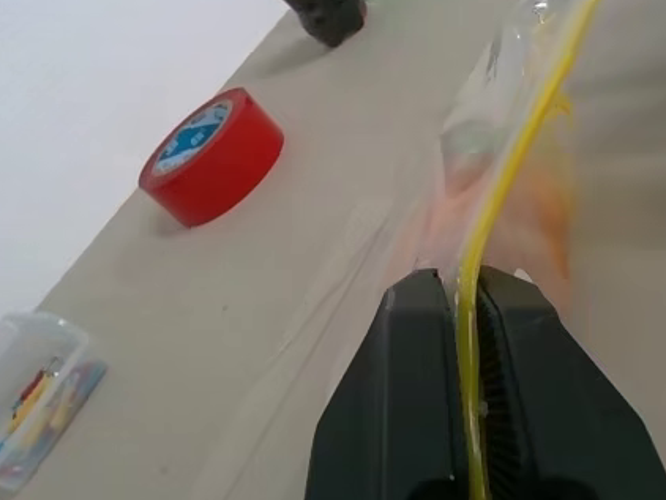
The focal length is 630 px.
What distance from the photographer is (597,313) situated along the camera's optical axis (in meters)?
0.196

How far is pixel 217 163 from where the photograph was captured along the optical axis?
1.497 feet

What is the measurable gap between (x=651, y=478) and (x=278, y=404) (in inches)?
9.03

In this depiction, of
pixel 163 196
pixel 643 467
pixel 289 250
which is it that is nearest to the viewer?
pixel 643 467

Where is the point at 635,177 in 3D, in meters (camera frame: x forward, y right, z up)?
(0.223, 0.113, 0.027)

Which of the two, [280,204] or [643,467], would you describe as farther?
[280,204]

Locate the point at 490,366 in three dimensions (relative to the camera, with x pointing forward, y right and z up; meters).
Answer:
(0.072, 0.018, -0.014)

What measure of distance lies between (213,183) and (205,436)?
0.215 m

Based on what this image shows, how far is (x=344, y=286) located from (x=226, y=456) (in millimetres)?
93

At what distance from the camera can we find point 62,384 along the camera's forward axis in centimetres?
39.5

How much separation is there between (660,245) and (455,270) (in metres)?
0.144

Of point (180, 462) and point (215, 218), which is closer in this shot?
point (180, 462)

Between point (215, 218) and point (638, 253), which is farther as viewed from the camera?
point (215, 218)

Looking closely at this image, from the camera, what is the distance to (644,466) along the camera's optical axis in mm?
59

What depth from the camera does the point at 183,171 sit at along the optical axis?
457mm

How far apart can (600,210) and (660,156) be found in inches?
1.19

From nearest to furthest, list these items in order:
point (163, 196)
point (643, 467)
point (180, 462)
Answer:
point (643, 467) → point (180, 462) → point (163, 196)

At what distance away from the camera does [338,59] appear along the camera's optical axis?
1.778ft

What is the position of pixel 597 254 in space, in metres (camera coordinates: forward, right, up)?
(0.212, 0.093, -0.002)

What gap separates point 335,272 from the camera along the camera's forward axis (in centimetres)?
31.8

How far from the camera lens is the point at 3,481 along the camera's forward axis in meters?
0.375

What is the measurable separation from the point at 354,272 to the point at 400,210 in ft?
0.133

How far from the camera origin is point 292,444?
0.254 meters
